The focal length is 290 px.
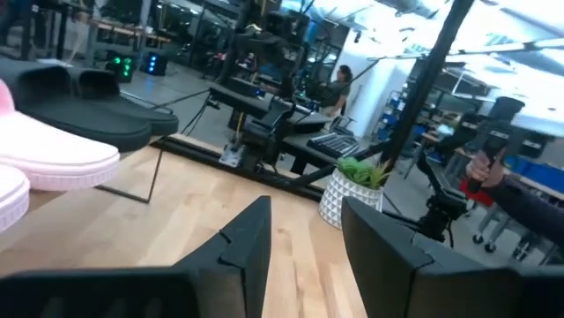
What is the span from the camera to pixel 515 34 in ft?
12.329

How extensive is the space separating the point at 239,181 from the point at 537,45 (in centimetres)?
475.1

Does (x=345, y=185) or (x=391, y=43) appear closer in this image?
(x=345, y=185)

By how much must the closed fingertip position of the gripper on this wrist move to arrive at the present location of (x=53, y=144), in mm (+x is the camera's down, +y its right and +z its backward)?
(-34, -206, -130)

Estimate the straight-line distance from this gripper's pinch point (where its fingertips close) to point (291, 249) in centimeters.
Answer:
45.7

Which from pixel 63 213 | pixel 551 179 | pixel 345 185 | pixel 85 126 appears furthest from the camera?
pixel 551 179

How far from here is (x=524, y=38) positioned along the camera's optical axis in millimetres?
3730

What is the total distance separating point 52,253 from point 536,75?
219.09 inches

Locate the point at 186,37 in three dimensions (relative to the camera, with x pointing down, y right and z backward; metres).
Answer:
(-2.039, -1.611, -4.670)

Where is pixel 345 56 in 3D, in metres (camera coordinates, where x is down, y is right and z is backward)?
(-1.640, 0.962, -4.431)

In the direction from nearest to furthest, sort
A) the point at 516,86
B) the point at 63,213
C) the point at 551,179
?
1. the point at 63,213
2. the point at 551,179
3. the point at 516,86

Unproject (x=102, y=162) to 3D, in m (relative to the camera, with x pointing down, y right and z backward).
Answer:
(0.001, -0.156, -0.244)

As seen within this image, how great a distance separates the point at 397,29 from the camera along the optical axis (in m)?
4.457

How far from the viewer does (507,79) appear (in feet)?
13.729

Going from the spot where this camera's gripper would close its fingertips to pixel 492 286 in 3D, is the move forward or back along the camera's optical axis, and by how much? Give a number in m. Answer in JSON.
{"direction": "back", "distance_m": 0.069}

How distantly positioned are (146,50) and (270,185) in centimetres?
479.3

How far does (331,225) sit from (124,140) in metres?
0.515

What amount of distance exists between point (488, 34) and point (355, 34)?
1.826 meters

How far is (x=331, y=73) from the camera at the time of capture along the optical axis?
4.380 meters

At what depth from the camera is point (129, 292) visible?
0.036m

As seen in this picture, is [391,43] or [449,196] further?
[391,43]

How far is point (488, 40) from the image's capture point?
392.2cm

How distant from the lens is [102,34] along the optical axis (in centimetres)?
409.0

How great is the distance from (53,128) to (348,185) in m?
0.561

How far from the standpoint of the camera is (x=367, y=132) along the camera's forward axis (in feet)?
15.060

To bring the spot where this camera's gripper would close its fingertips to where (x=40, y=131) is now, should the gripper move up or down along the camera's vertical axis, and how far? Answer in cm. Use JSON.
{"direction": "up", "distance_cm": 4.6}
